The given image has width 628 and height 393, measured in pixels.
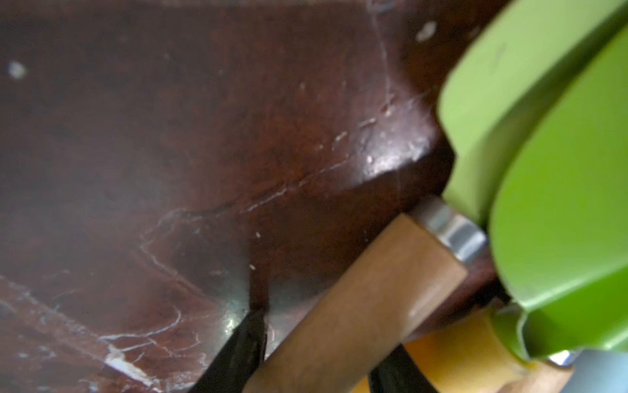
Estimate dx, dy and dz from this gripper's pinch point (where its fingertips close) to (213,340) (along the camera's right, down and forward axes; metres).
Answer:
(-0.048, 0.015, 0.011)

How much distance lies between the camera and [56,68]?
0.148 ft

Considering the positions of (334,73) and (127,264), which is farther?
(127,264)

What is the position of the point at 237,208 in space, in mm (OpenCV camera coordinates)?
(-23, 4, 66)

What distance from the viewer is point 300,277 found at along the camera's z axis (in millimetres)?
85

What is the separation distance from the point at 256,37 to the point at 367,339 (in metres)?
0.07

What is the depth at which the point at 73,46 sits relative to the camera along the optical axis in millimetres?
43

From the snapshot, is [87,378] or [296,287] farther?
[87,378]

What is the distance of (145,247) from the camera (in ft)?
0.24

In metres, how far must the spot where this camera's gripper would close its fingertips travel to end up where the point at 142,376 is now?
0.11

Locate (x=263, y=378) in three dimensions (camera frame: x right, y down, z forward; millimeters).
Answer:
(-15, 53, 68)

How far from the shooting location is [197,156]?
5.7 cm

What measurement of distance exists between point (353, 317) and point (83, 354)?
0.439 ft

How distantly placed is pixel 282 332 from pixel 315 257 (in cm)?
5.1

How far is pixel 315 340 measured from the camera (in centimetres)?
6.3

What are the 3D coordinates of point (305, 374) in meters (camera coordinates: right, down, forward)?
(-0.002, 0.047, 0.062)

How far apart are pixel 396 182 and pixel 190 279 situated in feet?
0.26

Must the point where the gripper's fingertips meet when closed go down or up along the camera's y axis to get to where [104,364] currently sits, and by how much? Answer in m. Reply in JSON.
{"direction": "down", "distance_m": 0.030}

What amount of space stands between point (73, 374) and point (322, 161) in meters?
0.17

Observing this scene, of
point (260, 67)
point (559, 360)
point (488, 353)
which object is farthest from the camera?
point (559, 360)

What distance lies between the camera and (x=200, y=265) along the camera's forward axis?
7.8 centimetres

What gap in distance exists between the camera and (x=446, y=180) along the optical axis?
0.07 m

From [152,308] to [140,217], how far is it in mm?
46

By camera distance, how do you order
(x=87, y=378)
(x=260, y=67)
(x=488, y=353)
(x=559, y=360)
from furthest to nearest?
(x=87, y=378) > (x=559, y=360) > (x=488, y=353) > (x=260, y=67)

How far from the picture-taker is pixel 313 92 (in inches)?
2.00

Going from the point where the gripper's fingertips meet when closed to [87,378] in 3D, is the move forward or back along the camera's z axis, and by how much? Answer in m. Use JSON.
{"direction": "forward", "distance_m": 0.023}

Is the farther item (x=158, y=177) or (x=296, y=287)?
(x=296, y=287)
